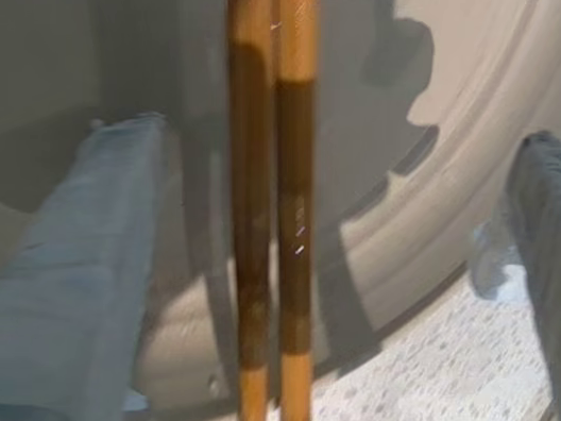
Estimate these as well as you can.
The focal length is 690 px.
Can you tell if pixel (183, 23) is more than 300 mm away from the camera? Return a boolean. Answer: false
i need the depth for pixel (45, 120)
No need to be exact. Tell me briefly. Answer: 134 mm, roughly.
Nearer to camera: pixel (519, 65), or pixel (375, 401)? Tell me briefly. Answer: Going with pixel (519, 65).
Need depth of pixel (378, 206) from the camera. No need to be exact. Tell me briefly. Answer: About 181 mm from the camera.
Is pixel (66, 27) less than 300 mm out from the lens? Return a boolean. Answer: true
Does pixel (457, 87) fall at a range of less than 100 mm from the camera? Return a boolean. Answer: false
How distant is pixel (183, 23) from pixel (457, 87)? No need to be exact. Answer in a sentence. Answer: The distance is about 77 mm.
